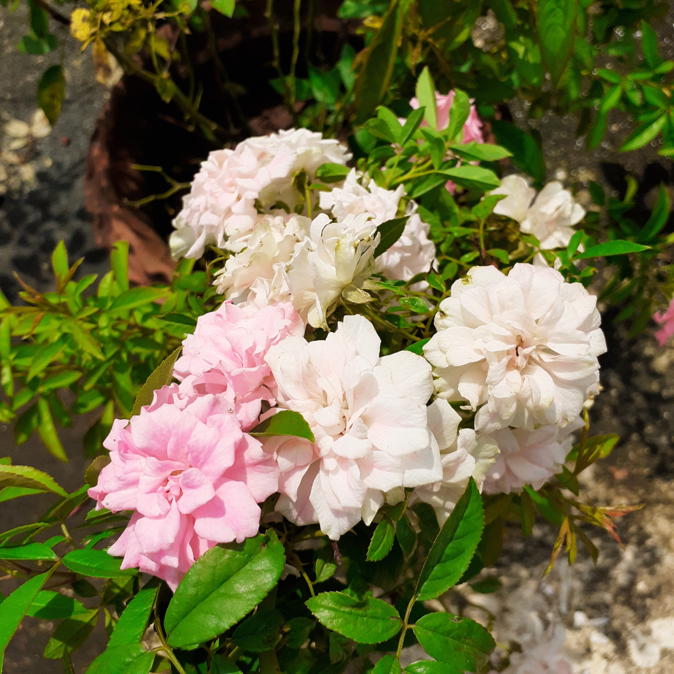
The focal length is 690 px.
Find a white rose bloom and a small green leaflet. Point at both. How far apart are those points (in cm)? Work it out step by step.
White rose bloom: pixel (350, 426), depth ≈ 21.0 cm
Small green leaflet: pixel (356, 616), depth ≈ 21.7 cm
Gap in the image plane ≈ 6.1 cm
Depth gap = 21.7 − 21.0 = 0.7 cm
Total distance = √(gap in the image plane² + depth gap²) = √(6.1² + 0.7²) = 6.1 cm
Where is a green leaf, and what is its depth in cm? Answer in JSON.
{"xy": [453, 547], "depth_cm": 22.3}
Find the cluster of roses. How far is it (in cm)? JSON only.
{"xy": [340, 372], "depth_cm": 21.1}
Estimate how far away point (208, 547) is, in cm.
21.0
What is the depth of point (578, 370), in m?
0.227
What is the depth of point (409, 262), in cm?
29.4
